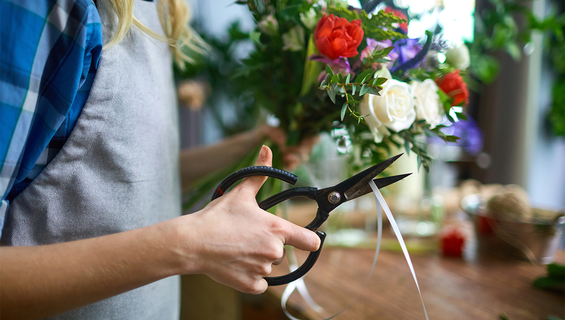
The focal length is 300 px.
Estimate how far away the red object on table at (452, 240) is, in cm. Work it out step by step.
Edge pixels: (455, 227), (455, 257)
True span ≈ 7.5 cm
Apparent span = 257 - 227 = 30 px
Distance = focal length · true span / apparent span = 300 · 7.5 / 30 = 75.0 cm
